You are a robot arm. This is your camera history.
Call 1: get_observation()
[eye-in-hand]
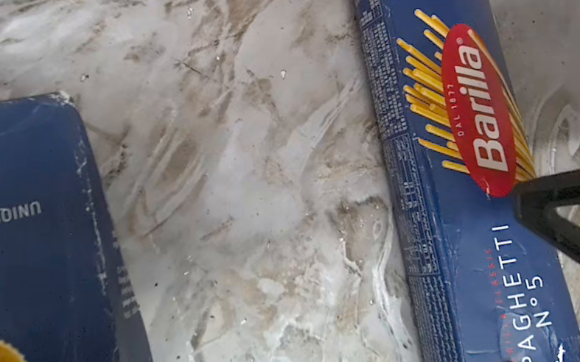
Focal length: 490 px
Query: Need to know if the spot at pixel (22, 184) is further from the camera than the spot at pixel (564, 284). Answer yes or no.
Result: No.
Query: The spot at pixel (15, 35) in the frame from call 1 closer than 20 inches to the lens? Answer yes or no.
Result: Yes.
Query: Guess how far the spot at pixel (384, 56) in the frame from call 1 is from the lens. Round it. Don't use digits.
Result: Ten inches.
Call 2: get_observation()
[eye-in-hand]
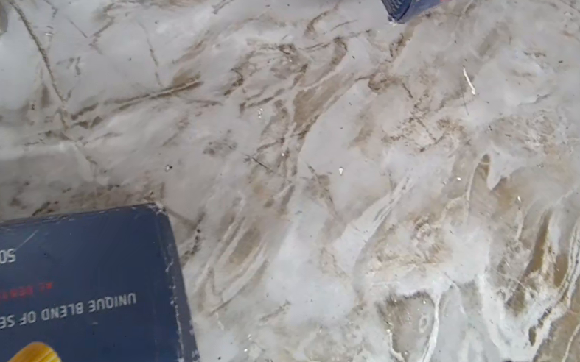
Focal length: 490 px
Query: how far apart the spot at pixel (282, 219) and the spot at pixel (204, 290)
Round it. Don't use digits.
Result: Two inches.
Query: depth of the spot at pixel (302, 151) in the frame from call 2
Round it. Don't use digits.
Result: Twelve inches.
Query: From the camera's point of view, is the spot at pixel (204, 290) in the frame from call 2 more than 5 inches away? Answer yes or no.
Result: Yes.
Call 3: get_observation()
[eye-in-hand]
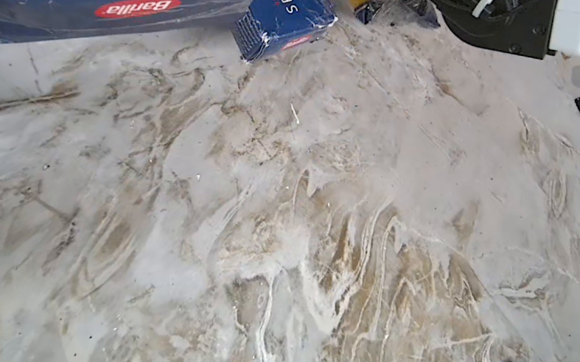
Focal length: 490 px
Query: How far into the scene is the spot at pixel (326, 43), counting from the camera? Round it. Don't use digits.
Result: Eighteen inches.
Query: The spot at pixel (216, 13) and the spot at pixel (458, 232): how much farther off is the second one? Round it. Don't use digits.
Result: Nine inches.
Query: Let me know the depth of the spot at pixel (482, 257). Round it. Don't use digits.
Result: Twenty inches.
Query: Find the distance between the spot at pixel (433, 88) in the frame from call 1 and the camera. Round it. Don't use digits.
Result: Ten inches.
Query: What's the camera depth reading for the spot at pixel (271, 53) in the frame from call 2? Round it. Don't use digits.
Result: Twelve inches.
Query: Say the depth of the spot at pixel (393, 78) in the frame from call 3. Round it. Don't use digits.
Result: Twenty inches.
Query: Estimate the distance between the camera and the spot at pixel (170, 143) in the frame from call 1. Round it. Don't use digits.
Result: Nine inches.
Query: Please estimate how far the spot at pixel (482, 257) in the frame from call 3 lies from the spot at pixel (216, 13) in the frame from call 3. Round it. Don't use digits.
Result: Fourteen inches.
